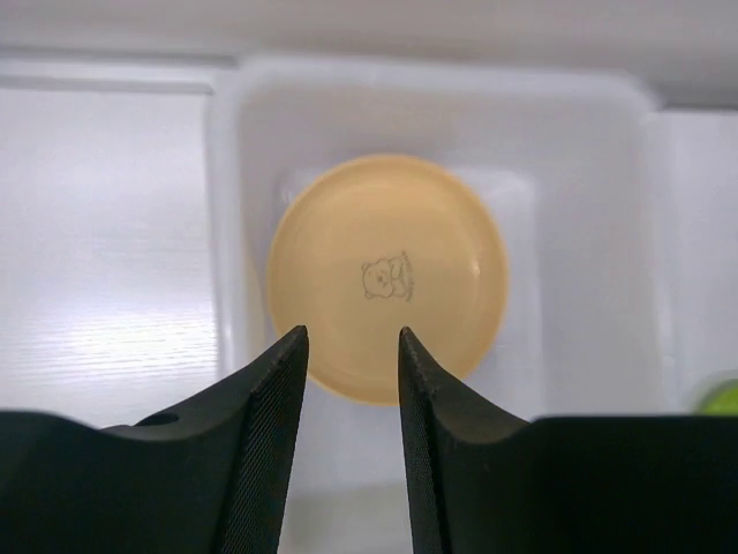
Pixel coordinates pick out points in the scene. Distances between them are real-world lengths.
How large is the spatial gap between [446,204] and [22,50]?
0.356m

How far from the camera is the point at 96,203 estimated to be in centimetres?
35.6

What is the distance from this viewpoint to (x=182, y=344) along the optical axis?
36.5cm

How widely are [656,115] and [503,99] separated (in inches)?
4.35

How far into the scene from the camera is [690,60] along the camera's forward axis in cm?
42.8

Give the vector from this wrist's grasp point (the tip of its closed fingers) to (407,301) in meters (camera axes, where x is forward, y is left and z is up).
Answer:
(0.233, -0.039, -0.001)

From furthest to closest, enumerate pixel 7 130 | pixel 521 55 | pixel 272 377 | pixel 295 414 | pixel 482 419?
pixel 521 55 > pixel 7 130 > pixel 295 414 > pixel 272 377 > pixel 482 419

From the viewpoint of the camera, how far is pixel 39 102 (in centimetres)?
35.0

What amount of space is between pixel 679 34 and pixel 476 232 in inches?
9.49

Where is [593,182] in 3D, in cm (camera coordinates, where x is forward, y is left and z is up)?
(35.4, -17.7, 7.7)

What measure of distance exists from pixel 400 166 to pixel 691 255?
1.075 ft

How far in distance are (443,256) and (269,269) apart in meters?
0.147

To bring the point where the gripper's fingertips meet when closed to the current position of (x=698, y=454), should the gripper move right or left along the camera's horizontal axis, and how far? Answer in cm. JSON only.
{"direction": "right", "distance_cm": 3.0}

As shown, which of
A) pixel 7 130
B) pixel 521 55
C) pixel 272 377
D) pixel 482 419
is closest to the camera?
pixel 482 419

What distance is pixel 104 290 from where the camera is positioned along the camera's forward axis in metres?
0.355

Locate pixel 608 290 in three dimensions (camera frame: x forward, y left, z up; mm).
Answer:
(348, -185, -7)

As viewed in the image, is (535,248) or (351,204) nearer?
(351,204)

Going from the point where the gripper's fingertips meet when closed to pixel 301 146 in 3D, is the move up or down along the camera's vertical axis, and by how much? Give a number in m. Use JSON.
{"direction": "up", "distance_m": 0.116}

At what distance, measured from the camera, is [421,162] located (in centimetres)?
36.1

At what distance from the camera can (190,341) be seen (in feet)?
1.200

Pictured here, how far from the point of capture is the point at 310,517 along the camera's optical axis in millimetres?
377

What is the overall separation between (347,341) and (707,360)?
1.235 ft

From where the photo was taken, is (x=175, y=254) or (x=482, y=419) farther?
(x=175, y=254)

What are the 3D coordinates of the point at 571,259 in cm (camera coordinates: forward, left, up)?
(38.3, -17.2, 1.9)

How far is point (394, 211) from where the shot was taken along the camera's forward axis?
1.239 feet

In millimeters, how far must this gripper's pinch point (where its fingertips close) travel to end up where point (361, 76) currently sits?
186

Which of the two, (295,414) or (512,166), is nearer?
(295,414)
